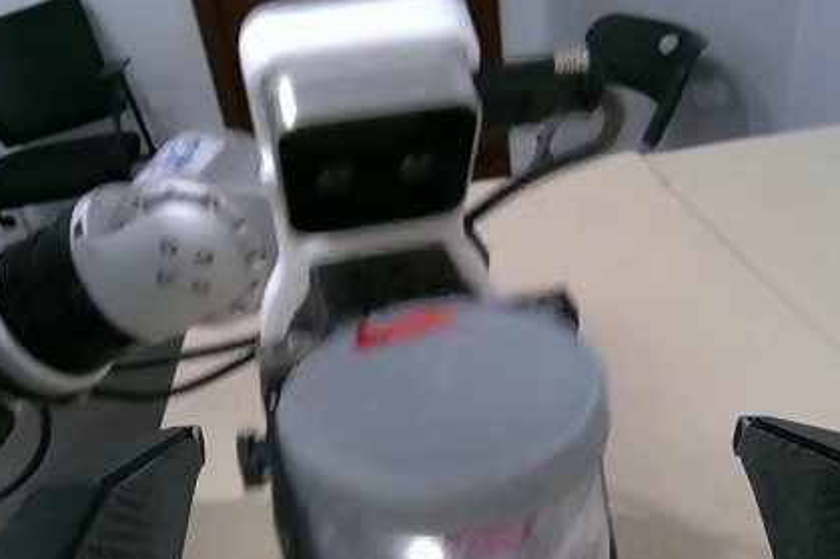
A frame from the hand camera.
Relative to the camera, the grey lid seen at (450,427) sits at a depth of 4.1 in.
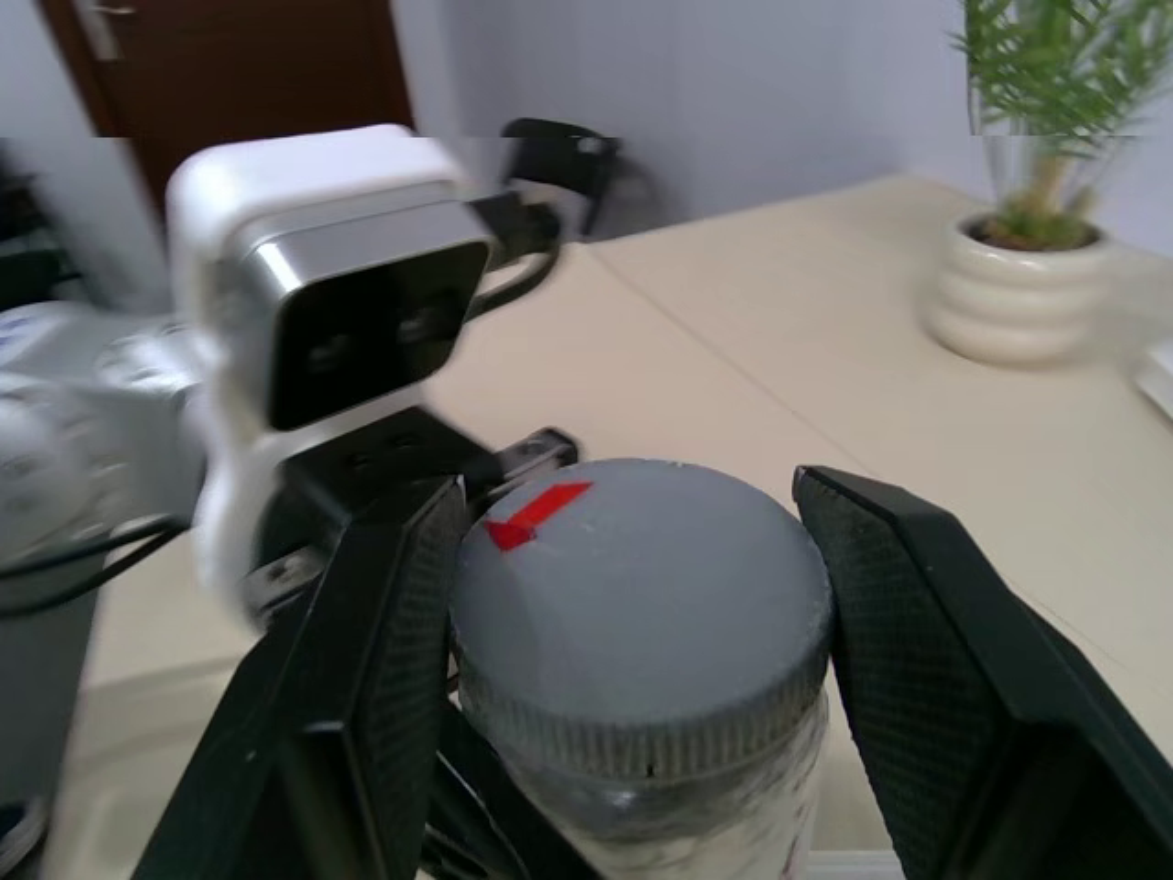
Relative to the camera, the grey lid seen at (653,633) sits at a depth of 3.1 in.
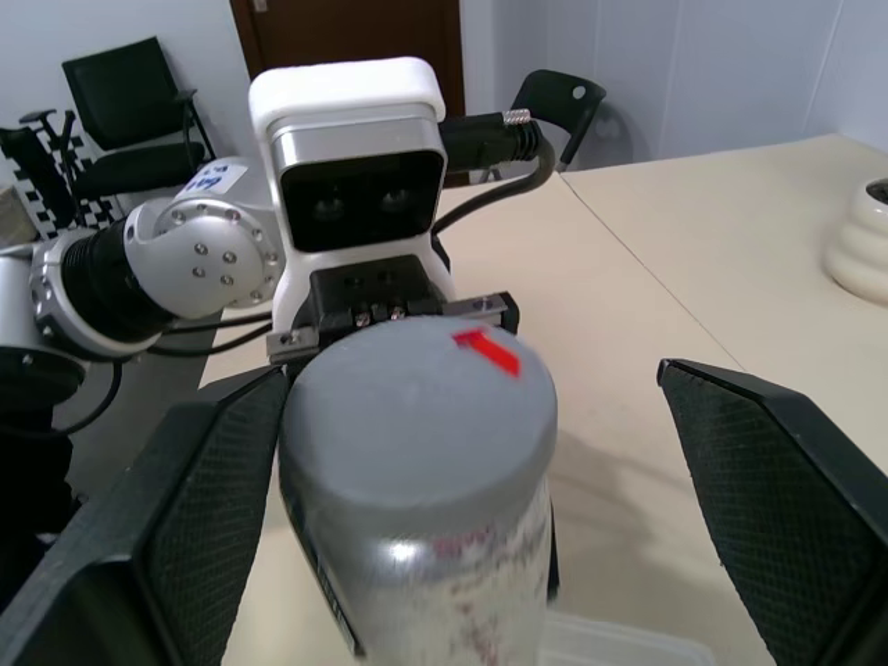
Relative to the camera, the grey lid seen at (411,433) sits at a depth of 3.4 in.
